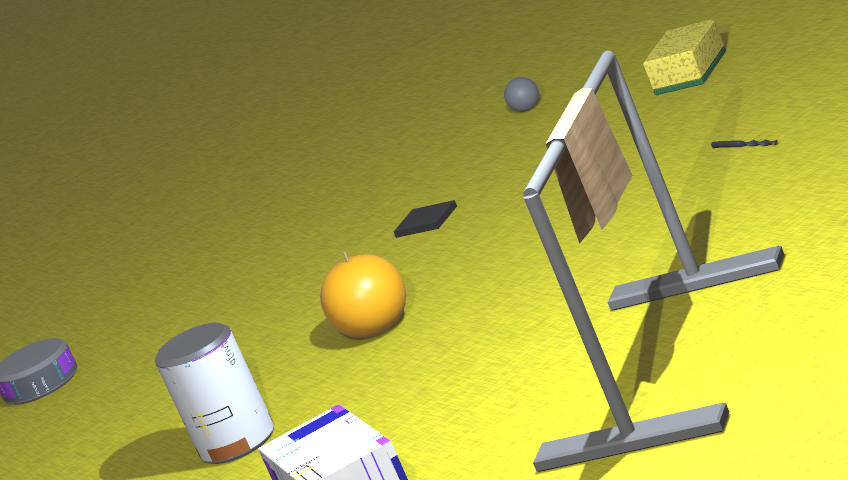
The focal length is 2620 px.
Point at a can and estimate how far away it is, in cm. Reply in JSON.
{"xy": [214, 393], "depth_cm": 234.2}
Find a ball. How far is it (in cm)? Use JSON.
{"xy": [521, 94], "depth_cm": 294.6}
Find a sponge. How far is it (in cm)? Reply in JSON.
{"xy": [684, 57], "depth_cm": 280.8}
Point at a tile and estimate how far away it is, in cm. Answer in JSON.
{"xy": [425, 218], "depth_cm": 274.5}
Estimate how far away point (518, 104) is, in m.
2.951
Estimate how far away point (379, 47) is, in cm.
346.9
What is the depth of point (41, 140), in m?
3.724
